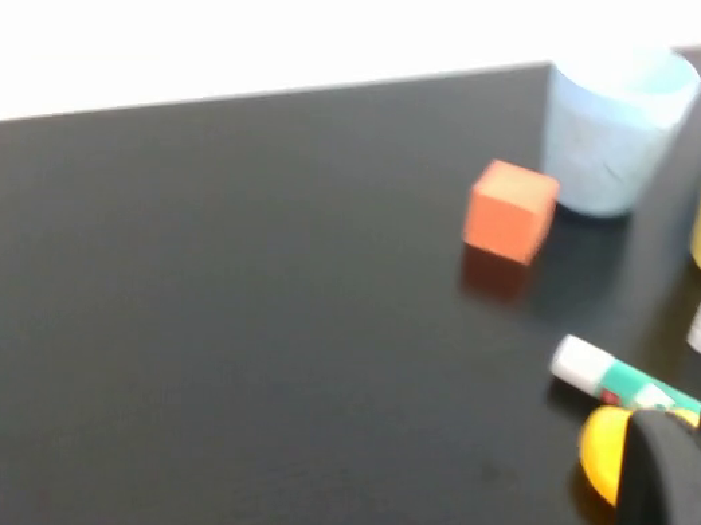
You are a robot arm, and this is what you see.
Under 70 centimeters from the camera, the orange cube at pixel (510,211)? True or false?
True.
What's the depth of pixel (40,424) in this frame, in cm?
34.9 centimeters.
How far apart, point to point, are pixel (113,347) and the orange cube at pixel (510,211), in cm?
21.1 centimeters.
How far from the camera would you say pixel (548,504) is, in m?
0.319 meters.
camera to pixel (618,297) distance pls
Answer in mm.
421 millimeters.
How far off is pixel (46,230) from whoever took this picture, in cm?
46.0 centimeters.
